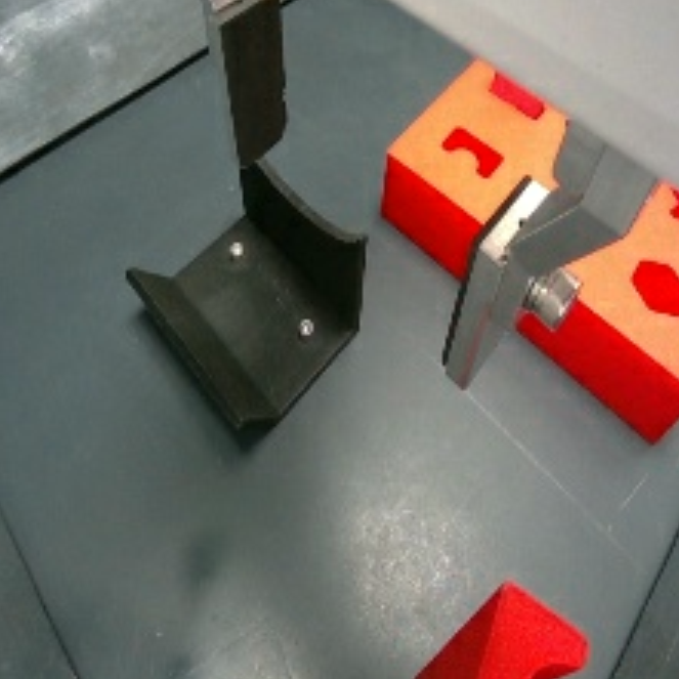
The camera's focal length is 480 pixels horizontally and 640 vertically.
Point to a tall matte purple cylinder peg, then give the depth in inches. I don't see the tall matte purple cylinder peg anywhere in the frame.
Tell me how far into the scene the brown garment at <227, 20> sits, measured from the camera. The camera can't see the brown garment from here.
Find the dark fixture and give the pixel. <253, 317>
